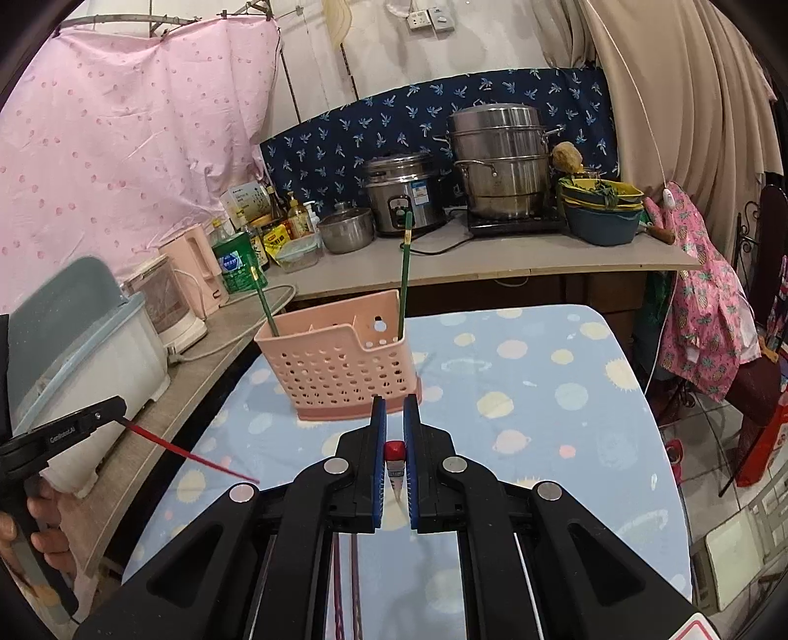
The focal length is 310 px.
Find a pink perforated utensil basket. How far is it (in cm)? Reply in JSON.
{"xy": [335, 356], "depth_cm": 35.4}
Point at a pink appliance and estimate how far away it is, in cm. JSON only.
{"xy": [195, 265], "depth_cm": 67.2}
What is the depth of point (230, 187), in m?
1.012
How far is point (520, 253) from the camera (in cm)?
66.6
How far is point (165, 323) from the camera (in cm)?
59.0
